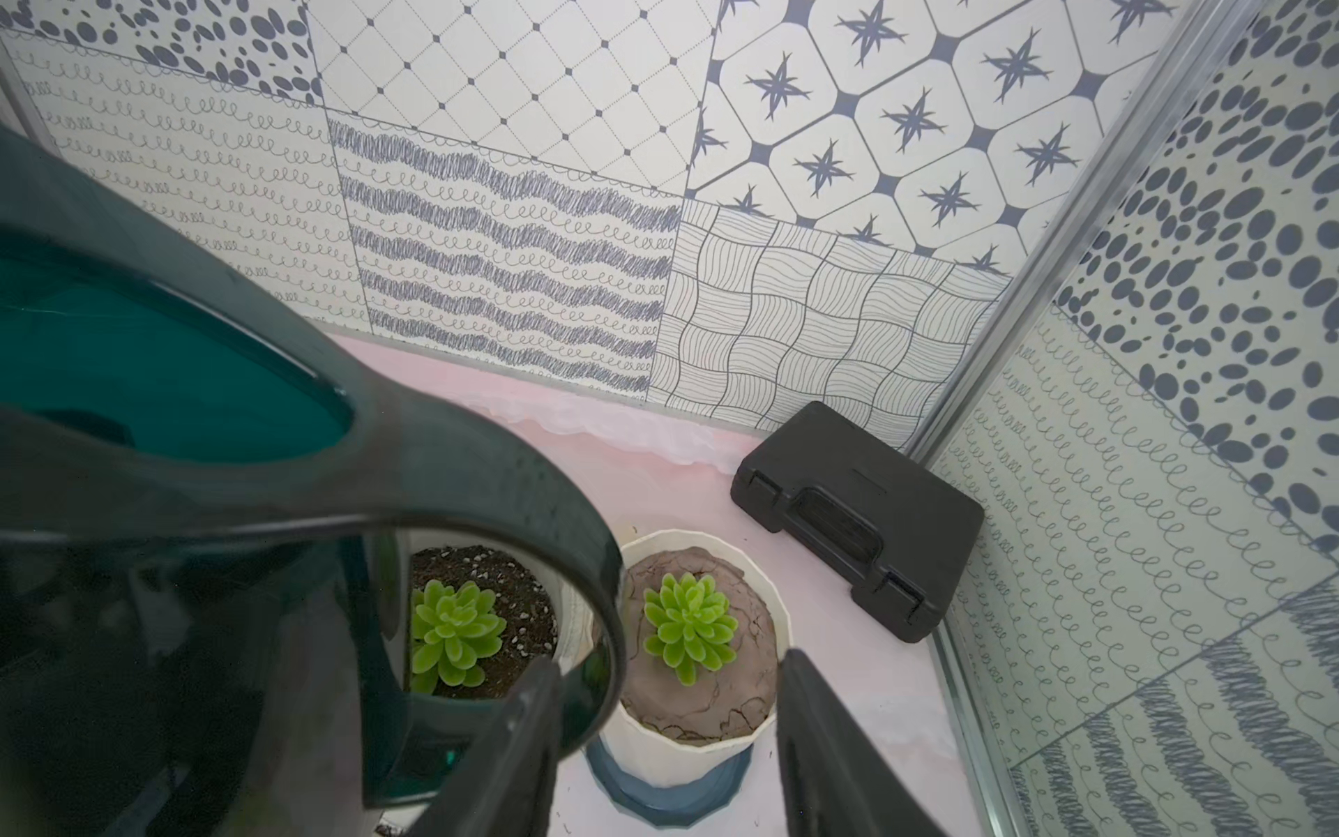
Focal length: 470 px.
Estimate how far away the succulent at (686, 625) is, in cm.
30.2
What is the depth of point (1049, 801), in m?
0.40
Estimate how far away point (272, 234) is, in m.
0.62
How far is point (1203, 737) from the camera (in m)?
0.30
